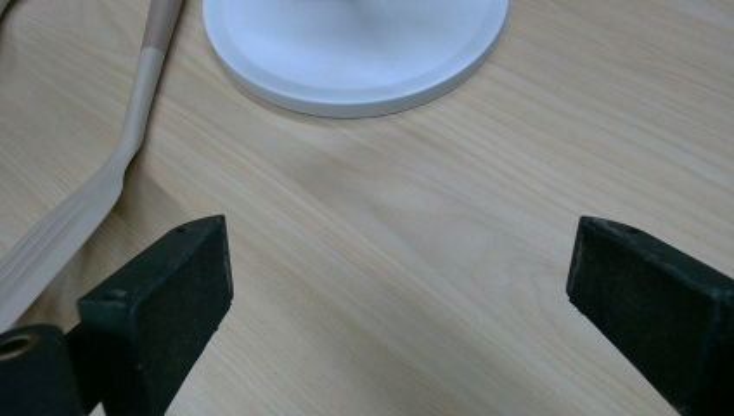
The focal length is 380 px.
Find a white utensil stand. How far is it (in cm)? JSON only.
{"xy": [338, 58], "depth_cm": 23.2}
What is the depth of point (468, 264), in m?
0.186
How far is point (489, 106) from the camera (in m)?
0.224
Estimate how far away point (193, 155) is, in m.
0.218
